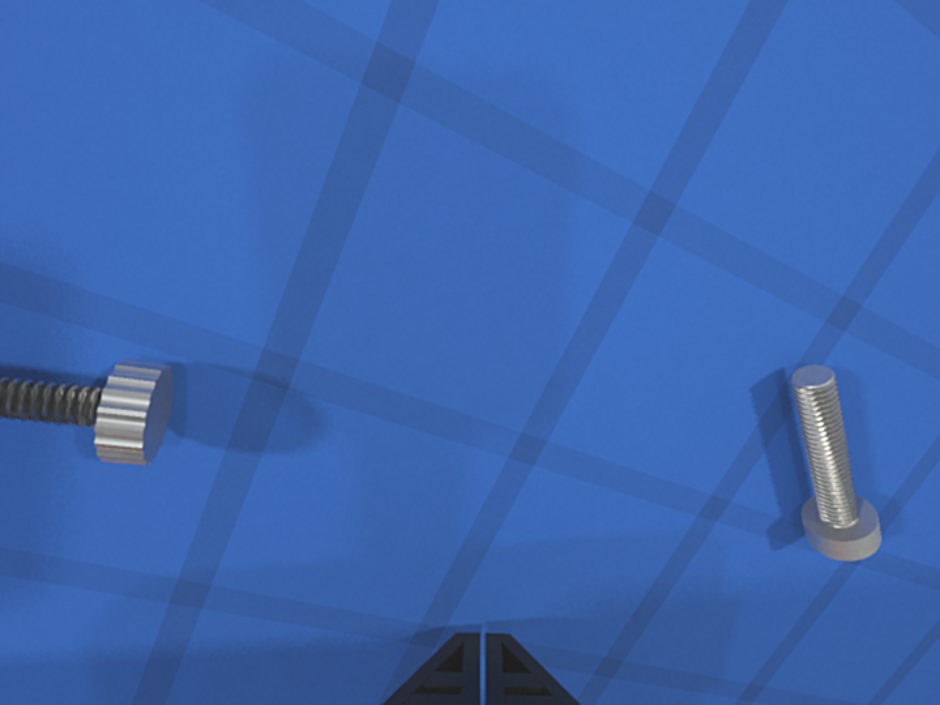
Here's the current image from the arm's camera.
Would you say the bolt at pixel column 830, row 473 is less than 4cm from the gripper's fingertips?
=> no
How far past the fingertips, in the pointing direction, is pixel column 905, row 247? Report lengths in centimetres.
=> 0.7cm
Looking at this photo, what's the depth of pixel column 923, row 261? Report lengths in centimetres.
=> 8.8cm
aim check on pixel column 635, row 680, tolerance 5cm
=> yes
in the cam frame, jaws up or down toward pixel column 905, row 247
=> up
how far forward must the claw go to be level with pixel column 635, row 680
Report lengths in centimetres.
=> 1.7cm
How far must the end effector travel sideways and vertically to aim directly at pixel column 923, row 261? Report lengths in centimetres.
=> right 7.0cm, then up 6.5cm
